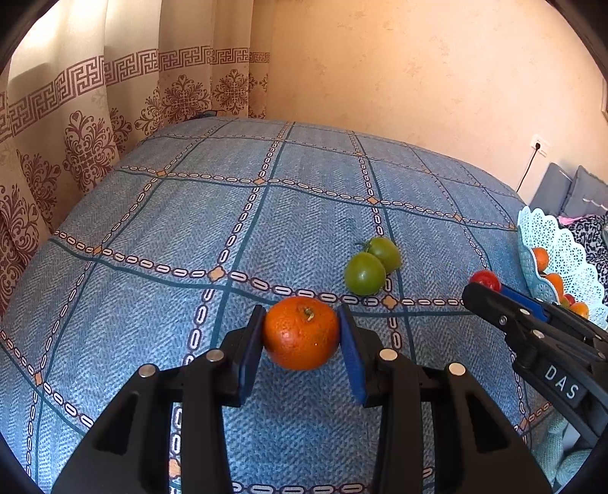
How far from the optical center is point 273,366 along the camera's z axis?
0.121 metres

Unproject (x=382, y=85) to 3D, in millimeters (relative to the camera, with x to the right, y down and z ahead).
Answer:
(357, -728, 791)

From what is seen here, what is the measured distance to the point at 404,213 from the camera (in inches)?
9.60

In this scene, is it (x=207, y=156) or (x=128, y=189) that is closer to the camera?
(x=128, y=189)

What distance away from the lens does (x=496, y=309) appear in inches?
3.77

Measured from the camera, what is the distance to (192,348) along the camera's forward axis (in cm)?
11.7

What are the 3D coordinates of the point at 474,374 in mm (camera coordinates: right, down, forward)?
(131, 93, 121)

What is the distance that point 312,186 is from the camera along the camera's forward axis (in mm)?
252

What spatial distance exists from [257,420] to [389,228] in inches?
7.95

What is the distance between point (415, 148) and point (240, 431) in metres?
0.558

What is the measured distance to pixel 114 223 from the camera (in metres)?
0.177

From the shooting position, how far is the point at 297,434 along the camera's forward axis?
0.095m

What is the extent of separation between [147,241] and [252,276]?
0.333 feet

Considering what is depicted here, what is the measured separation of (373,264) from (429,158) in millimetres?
393

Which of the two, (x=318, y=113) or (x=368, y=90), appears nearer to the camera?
(x=368, y=90)

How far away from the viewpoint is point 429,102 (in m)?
0.791

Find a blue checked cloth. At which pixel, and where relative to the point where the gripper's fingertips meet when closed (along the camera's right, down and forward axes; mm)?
[189,227], offset (-97, -55, 56)

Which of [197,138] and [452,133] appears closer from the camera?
[197,138]
